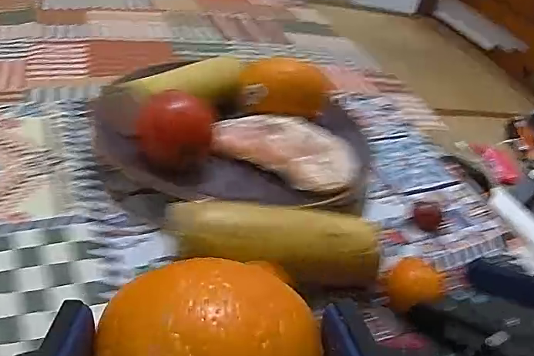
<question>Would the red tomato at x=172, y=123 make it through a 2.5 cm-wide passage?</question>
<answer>no</answer>
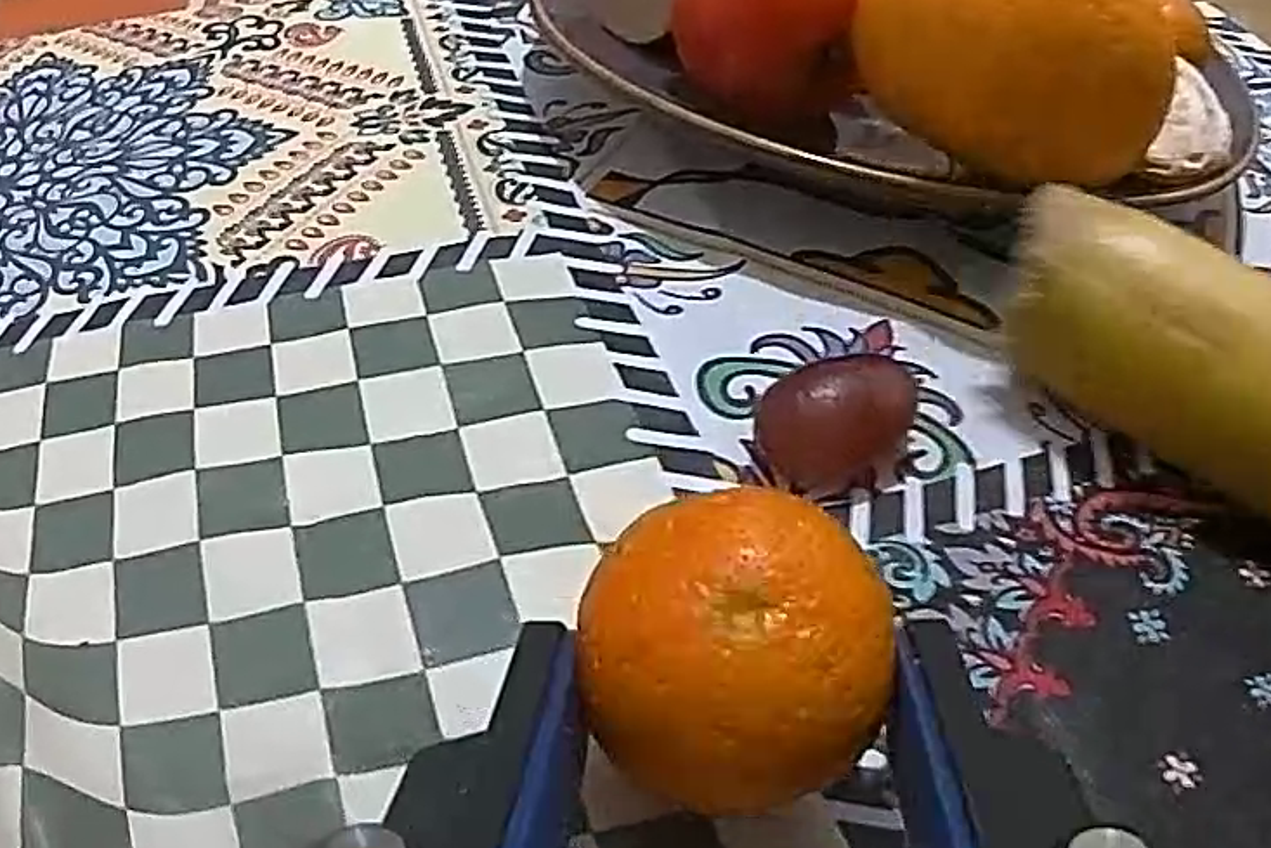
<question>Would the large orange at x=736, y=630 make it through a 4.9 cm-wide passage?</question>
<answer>yes</answer>
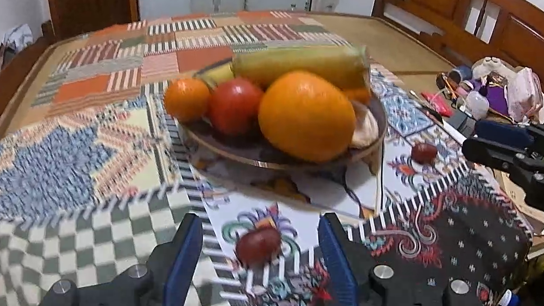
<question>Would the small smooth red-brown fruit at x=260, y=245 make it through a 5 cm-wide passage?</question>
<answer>yes</answer>
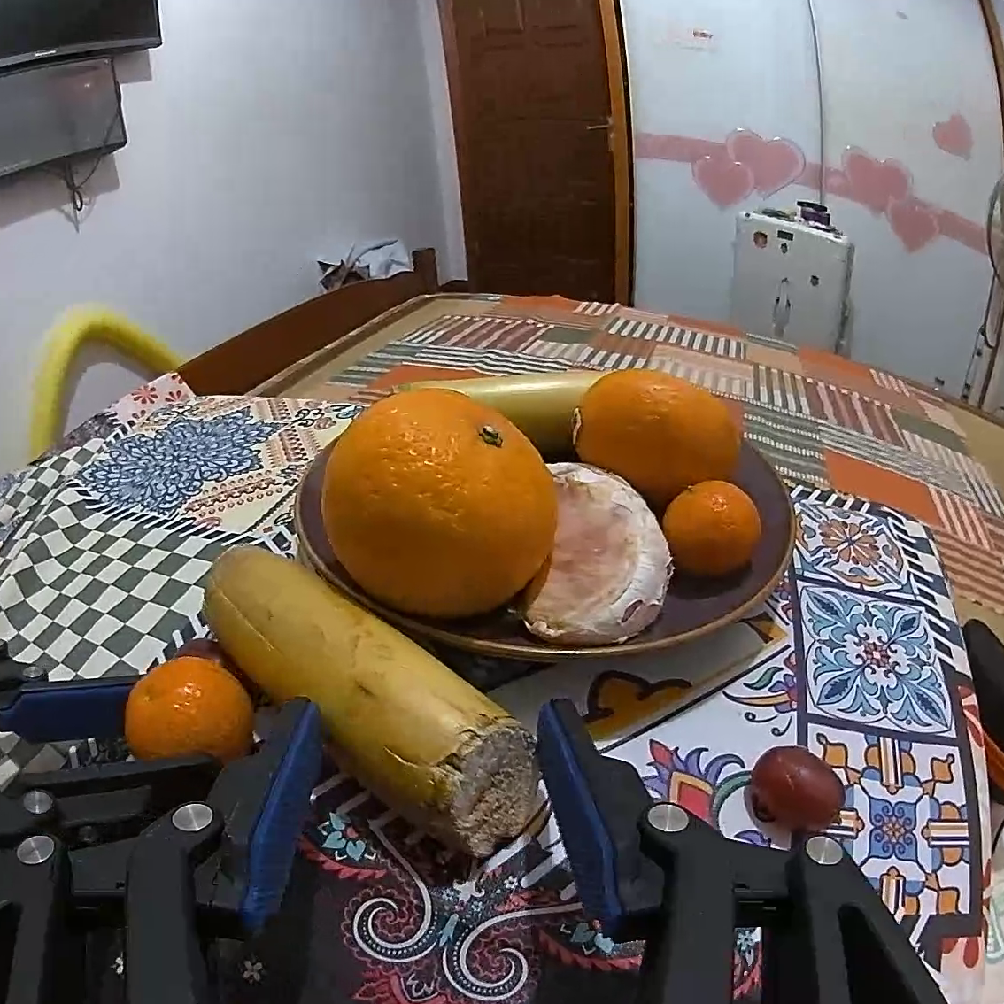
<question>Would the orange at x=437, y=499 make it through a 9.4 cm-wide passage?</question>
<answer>yes</answer>
